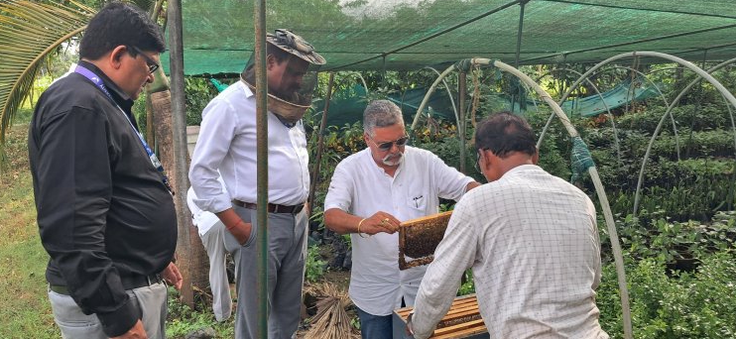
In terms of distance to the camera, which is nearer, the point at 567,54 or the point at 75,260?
the point at 75,260

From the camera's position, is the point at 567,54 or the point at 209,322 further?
the point at 567,54

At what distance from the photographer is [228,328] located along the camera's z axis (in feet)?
14.6

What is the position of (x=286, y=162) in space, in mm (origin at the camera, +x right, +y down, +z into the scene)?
(-474, -43, 2939)

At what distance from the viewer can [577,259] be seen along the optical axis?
68.7 inches

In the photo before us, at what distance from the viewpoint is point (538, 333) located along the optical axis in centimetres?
167

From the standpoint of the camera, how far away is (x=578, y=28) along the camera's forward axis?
5.92m

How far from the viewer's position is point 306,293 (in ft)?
15.7

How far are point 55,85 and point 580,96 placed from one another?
1669 centimetres

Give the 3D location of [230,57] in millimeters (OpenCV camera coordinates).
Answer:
(-1793, -1457, 6614)

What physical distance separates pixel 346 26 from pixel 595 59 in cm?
860

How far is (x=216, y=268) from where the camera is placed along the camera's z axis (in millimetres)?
3142

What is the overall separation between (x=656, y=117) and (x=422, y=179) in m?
11.7

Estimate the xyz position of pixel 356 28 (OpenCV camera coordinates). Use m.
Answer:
(-0.11, -1.41, 5.07)

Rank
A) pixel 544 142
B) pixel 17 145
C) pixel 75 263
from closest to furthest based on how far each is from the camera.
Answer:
1. pixel 75 263
2. pixel 544 142
3. pixel 17 145

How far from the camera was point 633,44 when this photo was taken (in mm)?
7578

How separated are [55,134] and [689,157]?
10695 mm

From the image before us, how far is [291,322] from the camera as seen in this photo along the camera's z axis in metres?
3.25

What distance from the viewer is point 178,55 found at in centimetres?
396

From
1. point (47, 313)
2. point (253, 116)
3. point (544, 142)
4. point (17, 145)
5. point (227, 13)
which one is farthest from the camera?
point (17, 145)

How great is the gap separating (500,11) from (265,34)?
13.5 feet

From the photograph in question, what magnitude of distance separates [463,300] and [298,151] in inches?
52.2
